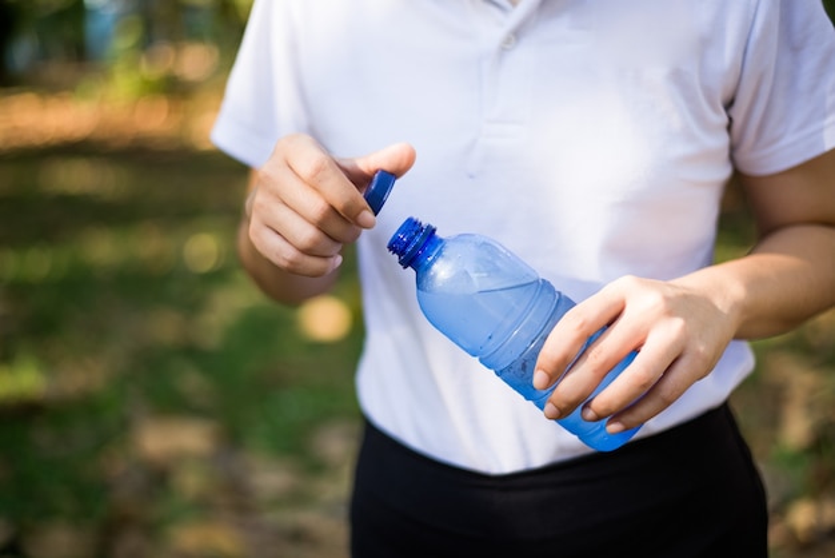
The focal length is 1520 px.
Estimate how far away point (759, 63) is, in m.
0.97
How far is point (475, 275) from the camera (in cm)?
95.9
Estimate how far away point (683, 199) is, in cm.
100.0
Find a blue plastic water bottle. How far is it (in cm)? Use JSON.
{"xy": [495, 311], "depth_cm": 96.3}
